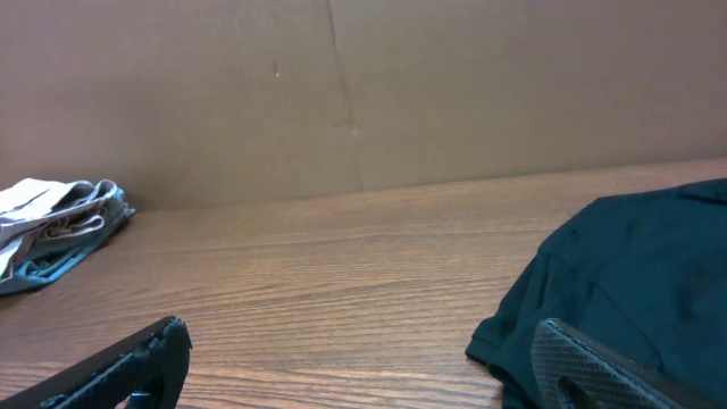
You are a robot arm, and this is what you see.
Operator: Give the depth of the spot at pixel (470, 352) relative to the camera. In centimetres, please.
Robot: ~30cm
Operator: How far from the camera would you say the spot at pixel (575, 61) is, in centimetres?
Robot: ~51cm
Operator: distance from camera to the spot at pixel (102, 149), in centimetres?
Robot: ~69cm
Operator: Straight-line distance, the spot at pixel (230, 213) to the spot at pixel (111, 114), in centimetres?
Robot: ~27cm
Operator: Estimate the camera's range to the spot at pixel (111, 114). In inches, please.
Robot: ~25in
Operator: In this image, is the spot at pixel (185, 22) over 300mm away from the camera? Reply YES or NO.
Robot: YES
